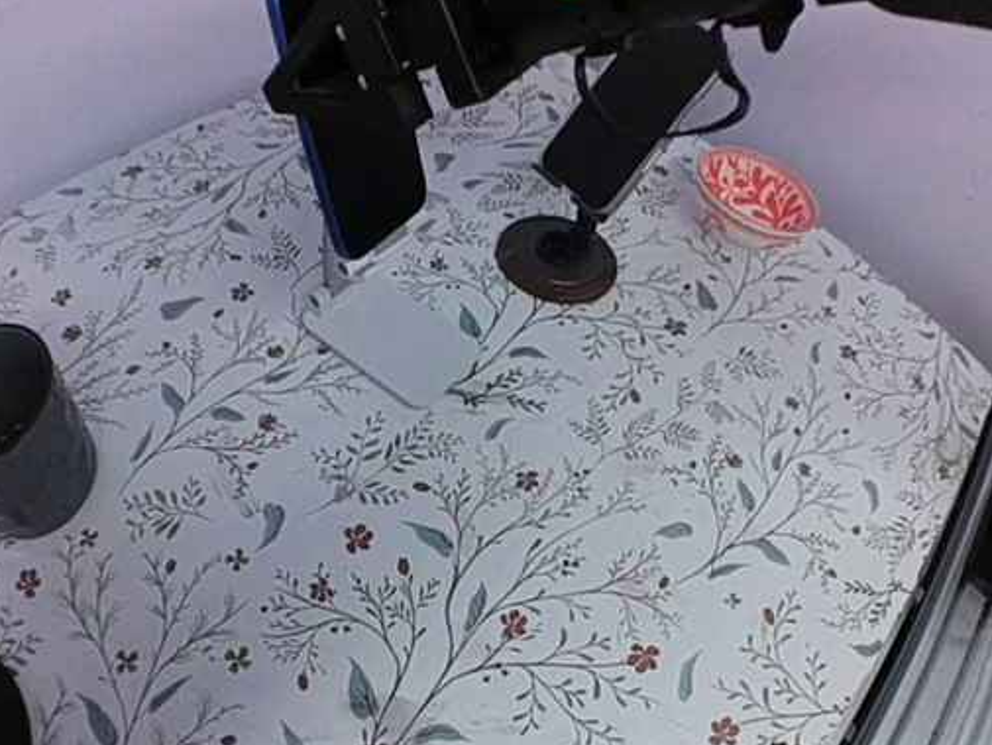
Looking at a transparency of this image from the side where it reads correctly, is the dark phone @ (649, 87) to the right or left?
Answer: right
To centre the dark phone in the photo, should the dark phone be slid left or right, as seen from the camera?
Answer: left
